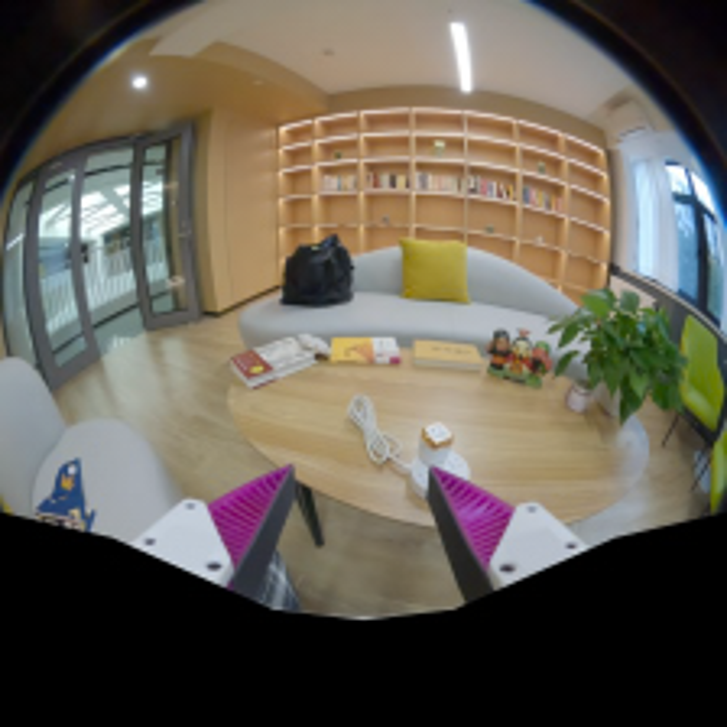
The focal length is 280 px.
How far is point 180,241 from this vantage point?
1942 mm

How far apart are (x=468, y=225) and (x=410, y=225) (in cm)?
62.4

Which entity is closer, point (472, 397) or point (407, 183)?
point (472, 397)

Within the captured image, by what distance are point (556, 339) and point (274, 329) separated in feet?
4.260

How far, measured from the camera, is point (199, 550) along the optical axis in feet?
0.212

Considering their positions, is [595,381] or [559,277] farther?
[559,277]

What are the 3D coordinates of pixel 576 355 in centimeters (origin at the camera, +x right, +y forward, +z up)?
(58.3, 61.8, 1.9)

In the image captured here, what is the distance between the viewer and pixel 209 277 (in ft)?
7.289

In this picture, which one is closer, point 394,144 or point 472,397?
point 472,397

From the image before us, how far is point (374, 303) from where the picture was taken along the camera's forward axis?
147.3 cm

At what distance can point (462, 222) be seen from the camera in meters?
2.610

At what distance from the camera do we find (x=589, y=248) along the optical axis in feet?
7.345

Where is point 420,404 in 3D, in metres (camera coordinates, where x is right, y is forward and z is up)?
(0.129, 0.639, -0.095)

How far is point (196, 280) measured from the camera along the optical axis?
2220 mm

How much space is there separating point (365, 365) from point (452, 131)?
2.927 meters

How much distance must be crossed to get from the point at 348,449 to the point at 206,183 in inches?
99.53

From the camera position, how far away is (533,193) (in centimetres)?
220.4

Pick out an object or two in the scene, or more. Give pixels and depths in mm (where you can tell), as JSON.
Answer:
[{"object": "white cable", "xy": [371, 426]}, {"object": "white charger", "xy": [439, 433], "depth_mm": 427}, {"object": "black bag", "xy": [319, 274], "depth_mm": 1330}, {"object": "grey sofa", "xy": [407, 309], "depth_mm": 1389}, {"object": "yellow cushion", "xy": [436, 271], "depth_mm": 1523}, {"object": "round wooden table", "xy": [326, 455], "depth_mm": 496}]
